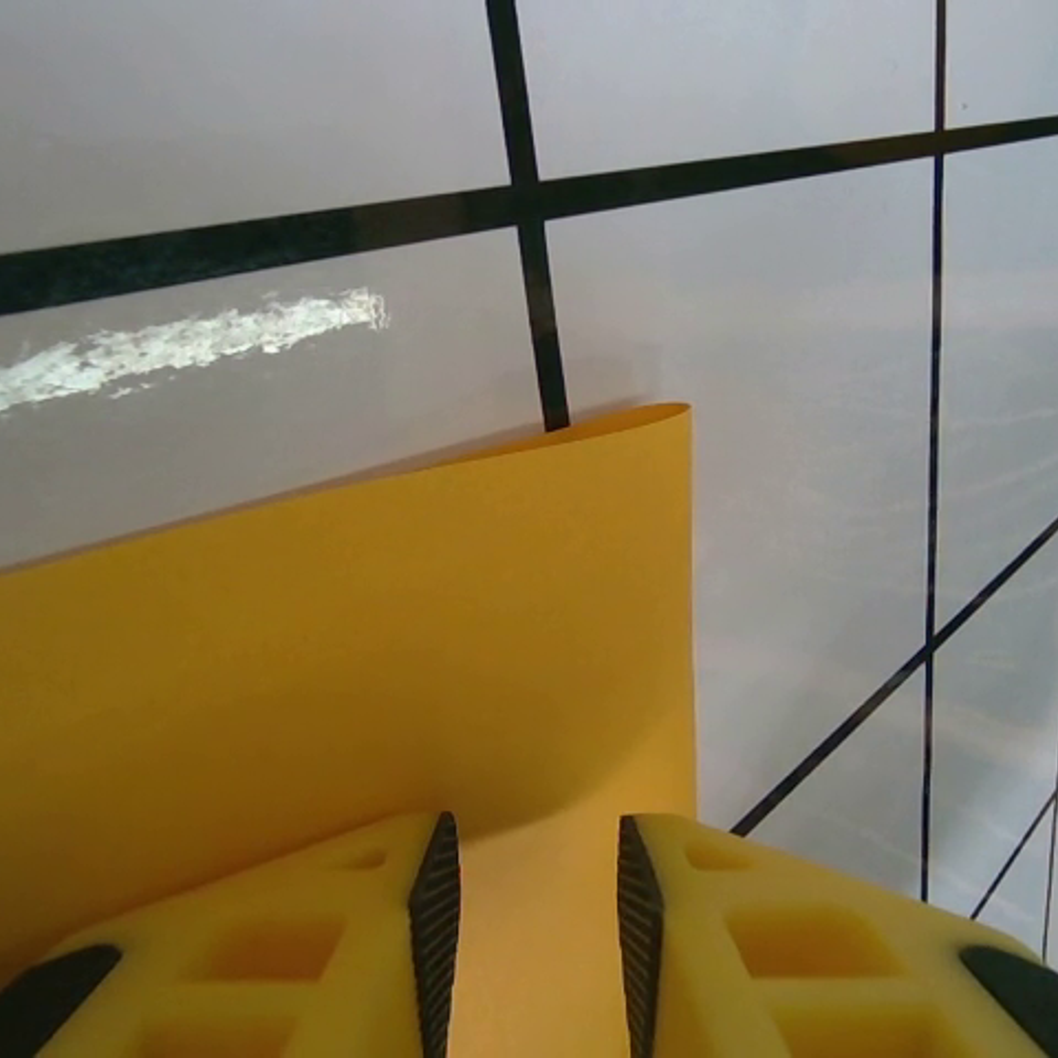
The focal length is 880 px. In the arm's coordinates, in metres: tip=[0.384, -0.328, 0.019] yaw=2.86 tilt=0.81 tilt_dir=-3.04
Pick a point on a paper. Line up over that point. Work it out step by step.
Paper: pixel (265, 662)
Where the gripper would land: (489, 825)
Offset right in the image ≈ -0.026 m
Offset up in the image ≈ 0.026 m
Image right, in the arm's axes = (cos(yaw), sin(yaw)) = (cos(2.86), sin(2.86)) = (-0.961, 0.278)
Image up, in the arm's axes = (-sin(yaw), cos(yaw)) = (-0.278, -0.961)
Move = offset right × image right + offset up × image up = -0.026 × (-0.961, 0.278) + 0.026 × (-0.278, -0.961) = (0.018, -0.032) m
Target = tip + move = (0.384, -0.328) + (0.018, -0.032) = (0.402, -0.360) m
Distance to move = √(0.018² + (-0.032)²) = 0.037 m
Already lined up (within 0.02 m)? 0.037 ≥ 0.02, so no
